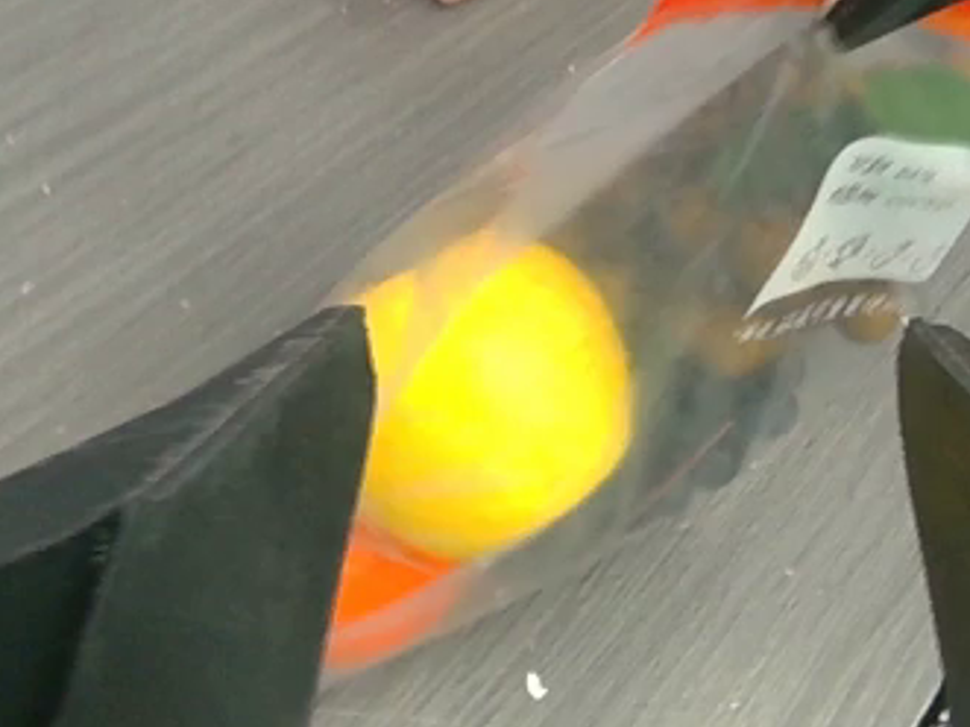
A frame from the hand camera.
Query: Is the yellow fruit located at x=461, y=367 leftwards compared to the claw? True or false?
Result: True.
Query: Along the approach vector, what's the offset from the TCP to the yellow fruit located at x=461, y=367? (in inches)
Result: About 2.0 in, forward only.
